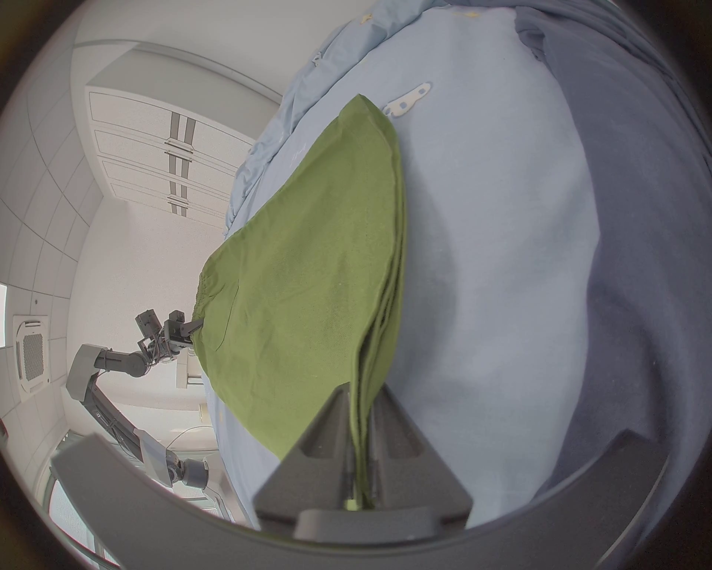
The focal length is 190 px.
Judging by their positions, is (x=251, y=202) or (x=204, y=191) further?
(x=204, y=191)

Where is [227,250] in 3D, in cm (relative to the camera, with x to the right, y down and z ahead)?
(-20.9, -5.8, 27.8)

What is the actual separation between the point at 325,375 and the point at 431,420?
0.188ft

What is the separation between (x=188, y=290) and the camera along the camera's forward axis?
227.1 cm

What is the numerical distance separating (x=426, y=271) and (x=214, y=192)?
207.3 centimetres

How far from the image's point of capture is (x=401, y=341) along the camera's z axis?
8.4 centimetres

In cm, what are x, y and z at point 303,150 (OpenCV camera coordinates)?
(-8.7, -22.7, 27.5)

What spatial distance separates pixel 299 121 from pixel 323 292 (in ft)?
1.787

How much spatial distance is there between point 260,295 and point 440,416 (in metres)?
0.166

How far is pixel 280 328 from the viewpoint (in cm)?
13.4

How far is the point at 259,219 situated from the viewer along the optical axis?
21.6cm

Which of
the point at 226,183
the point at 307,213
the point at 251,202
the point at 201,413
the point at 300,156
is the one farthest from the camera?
the point at 201,413

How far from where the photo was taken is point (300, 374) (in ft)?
0.358

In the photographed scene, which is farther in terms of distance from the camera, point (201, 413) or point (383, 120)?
point (201, 413)

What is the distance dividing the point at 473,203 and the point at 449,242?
0.068 feet

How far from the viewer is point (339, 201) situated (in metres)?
0.123

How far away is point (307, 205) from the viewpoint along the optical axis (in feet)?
0.486

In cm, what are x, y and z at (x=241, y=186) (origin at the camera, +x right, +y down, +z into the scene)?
(-49.9, -43.8, 71.5)

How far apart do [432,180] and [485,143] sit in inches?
1.32

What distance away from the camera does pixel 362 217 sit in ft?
0.341

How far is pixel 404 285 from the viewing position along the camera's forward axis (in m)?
0.089

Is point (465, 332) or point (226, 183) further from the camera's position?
point (226, 183)

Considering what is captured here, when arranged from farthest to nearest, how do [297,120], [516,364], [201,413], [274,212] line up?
[201,413]
[297,120]
[274,212]
[516,364]
